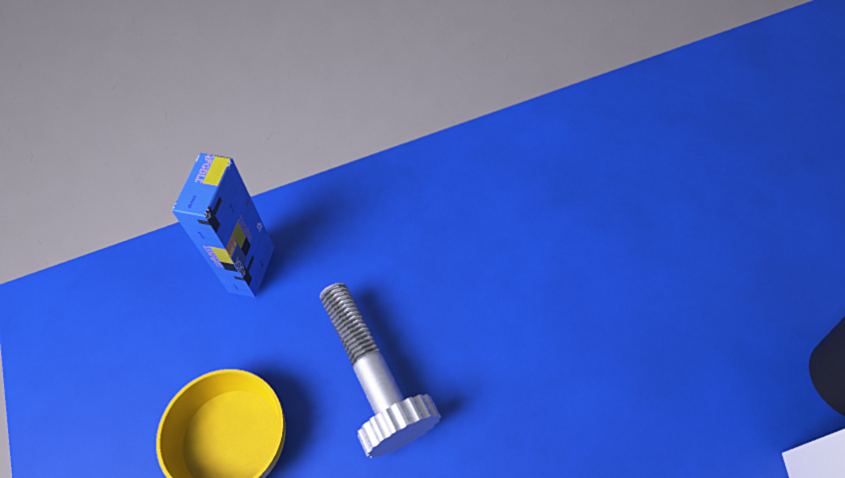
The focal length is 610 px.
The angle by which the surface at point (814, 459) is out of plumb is 0°.
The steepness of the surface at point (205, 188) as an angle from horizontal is 0°.
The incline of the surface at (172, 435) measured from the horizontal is 78°.
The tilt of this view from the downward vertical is 30°.
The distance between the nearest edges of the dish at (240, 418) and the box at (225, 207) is 60 millimetres.
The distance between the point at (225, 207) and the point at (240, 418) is 134 millimetres.
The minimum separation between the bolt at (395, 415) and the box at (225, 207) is 51 millimetres.
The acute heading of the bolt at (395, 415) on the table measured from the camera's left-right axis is 63°.
